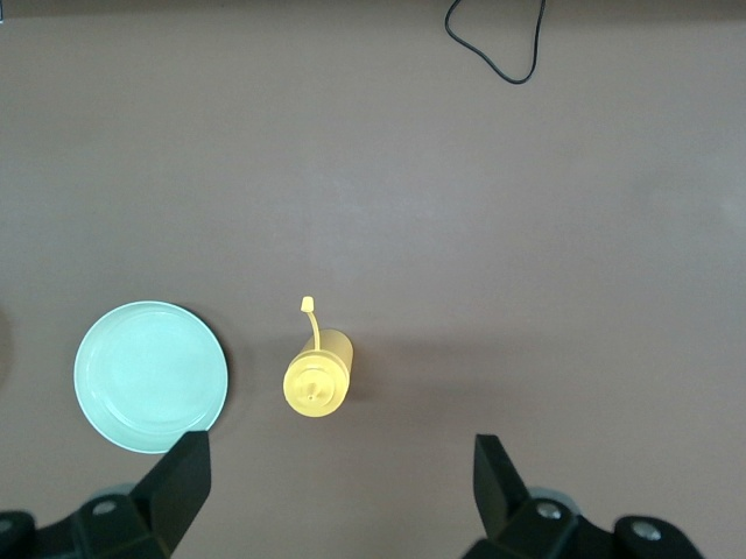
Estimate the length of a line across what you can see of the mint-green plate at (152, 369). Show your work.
True span ≈ 19.4 cm
Edges: (83, 411), (216, 339)
Span in pixels = √((216 − 83)² + (411 − 339)²) = 151 px
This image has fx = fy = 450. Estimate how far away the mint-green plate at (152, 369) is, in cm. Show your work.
Distance from the camera = focal length × true span ÷ span in pixels = 450 × 19.4 ÷ 151 = 57.8 cm
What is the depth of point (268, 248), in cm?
59.3
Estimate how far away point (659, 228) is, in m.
0.590
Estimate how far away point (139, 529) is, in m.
0.101
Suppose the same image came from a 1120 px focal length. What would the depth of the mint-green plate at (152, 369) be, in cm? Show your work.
Distance from the camera = focal length × true span ÷ span in pixels = 1120 × 19.4 ÷ 151 = 143.9 cm
